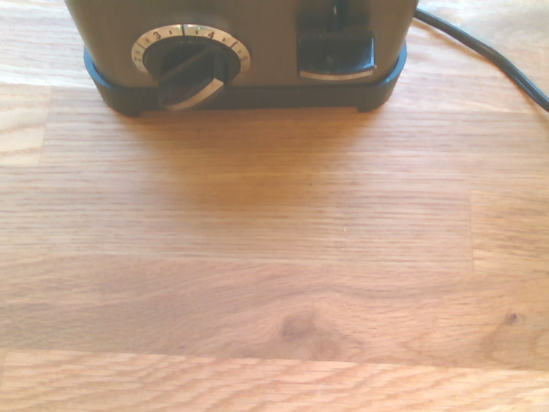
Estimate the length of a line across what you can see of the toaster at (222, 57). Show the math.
Physical span ≈ 17.4 cm
Edges: (84, 57), (406, 57)
Span in the image = 406 - 84 = 322 px
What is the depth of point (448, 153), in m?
0.311
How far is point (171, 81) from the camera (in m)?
0.259
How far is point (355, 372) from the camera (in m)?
0.273
